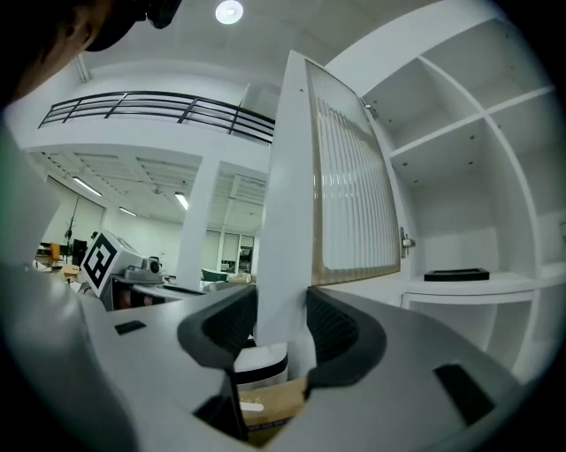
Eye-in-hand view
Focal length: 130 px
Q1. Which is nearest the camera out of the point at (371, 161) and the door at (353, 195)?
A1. Weighing the point at (371, 161) against the door at (353, 195) for camera distance, the nearer is the door at (353, 195).

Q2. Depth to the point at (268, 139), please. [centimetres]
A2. In this image, the depth of the point at (268, 139) is roughly 204.1 cm.

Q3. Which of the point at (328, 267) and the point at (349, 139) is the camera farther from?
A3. Seen from the camera, of the point at (328, 267) and the point at (349, 139) the further one is the point at (349, 139).

